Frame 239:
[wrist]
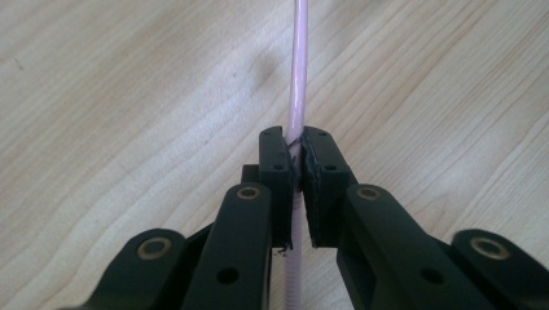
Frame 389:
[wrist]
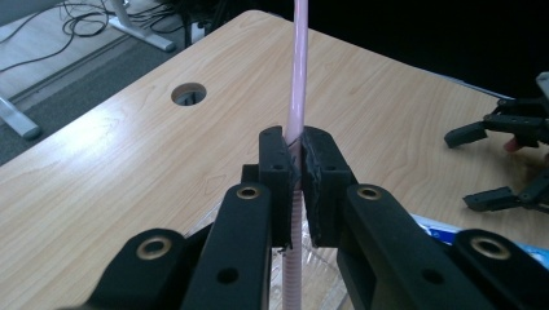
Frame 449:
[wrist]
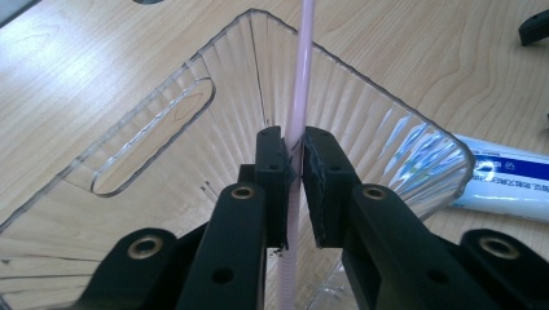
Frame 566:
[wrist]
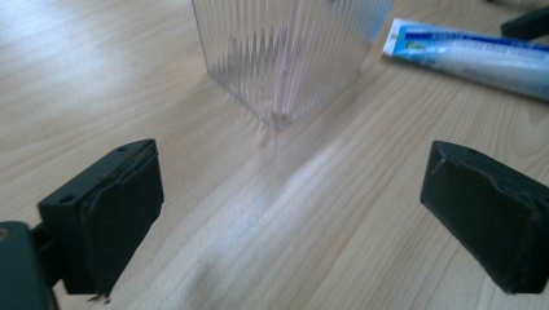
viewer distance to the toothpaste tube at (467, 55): 218 mm
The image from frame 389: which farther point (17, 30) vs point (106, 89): point (17, 30)
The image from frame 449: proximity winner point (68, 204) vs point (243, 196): point (243, 196)
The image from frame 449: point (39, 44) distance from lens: 257 mm
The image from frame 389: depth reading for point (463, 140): 326 mm
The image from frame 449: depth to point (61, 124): 220 mm
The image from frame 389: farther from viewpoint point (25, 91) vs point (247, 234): point (25, 91)
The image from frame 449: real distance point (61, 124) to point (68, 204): 70 mm
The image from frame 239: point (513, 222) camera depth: 163 mm
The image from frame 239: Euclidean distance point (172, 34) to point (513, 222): 223 mm
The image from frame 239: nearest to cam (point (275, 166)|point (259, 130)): point (275, 166)
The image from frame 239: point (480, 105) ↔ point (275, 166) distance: 151 mm
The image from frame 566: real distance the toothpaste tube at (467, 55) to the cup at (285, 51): 171 mm
